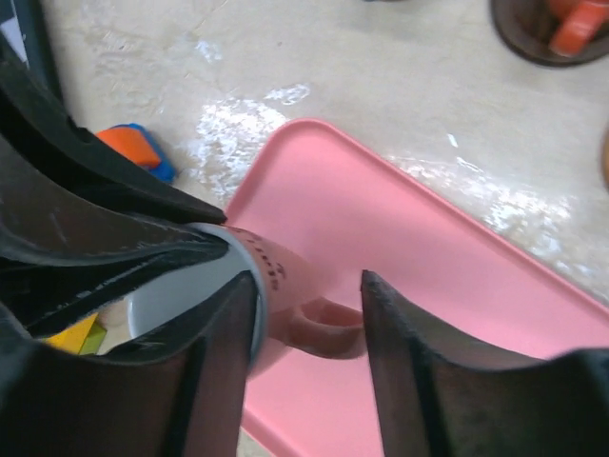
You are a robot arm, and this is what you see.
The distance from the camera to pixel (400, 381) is 9 cm.
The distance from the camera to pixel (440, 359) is 6 cm.
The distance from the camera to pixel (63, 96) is 32 cm.
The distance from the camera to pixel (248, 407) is 29 cm.
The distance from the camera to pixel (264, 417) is 29 cm.
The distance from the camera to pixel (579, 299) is 23 cm.
